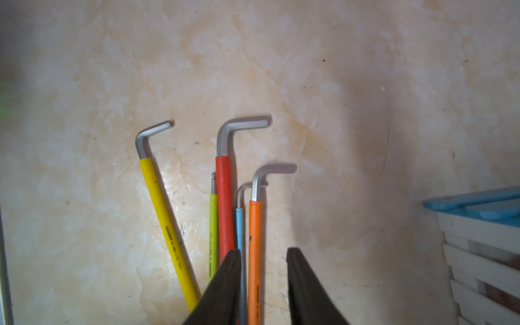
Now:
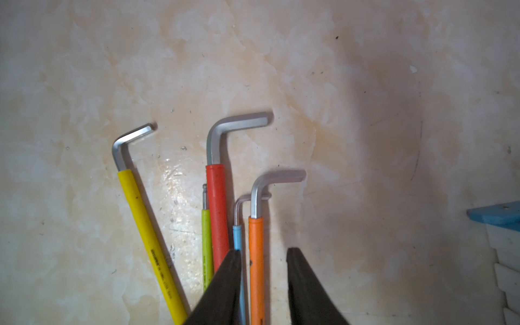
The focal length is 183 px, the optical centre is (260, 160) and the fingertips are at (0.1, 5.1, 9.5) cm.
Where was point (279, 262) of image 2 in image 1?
[273, 240]
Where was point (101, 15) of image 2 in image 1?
[131, 29]
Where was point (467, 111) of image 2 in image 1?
[423, 123]
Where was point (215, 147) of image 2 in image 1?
[224, 142]
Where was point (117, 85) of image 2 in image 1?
[141, 87]
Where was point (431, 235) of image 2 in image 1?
[395, 220]
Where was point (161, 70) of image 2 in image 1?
[180, 77]
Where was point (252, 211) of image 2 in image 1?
[253, 195]
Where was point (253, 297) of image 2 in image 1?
[251, 267]
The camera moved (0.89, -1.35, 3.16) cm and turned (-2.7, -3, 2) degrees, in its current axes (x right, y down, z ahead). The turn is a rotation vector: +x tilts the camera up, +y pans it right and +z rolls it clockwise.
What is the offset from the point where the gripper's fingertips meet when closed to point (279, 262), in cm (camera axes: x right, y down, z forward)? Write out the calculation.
Same point in image 1: (273, 240)
Lens distortion: small
Corrected for the turn = (273, 240) rotated by (2.7, 3, -2) degrees = (285, 230)
Disparity in y = 230 - 262 = -32 px
Pixels from centre = 230 - 160 = 70 px
Depth = (focal length * move down - pixels from centre * move ahead) / disparity = (183 * (-1.35) - 70 * 3.16) / (-32) = (-247.05 - 221.2) / (-32) = -468.25 / (-32) = 14.6 cm
Right of the camera ≈ 1.5 cm
Down from the camera ≈ 7.6 cm
From the fingertips = (right, down, depth) - fingertips = (1.5, 7.6, 14.6) - (0.1, 5.1, 9.5) = (1.4, 2.5, 5.1) cm
Would closing now pinch that exact spot? no
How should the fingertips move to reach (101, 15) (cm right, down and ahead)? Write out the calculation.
Same point in image 1: (131, 29)
Lens distortion: small
Corrected for the turn = (131, 29) rotated by (2.7, 3, -2) degrees = (136, 25)
Disparity in x = 136 - 101 = 35 px
Pixels from centre = 136 - 260 = -124 px
Depth = (focal length * move right - pixels from centre * move ahead) / disparity = (183 * 0.89 - (-124) * 3.16) / 35 = (162.87 - (-391.84)) / 35 = 554.71 / 35 = 15.8 cm
Right of the camera ≈ -13.9 cm
Down from the camera ≈ -11.7 cm
From the fingertips = (right, down, depth) - fingertips = (-13.9, -11.7, 15.8) - (0.1, 5.1, 9.5) = (-14.0, -16.8, 6.3) cm
Would closing now pinch that exact spot? no
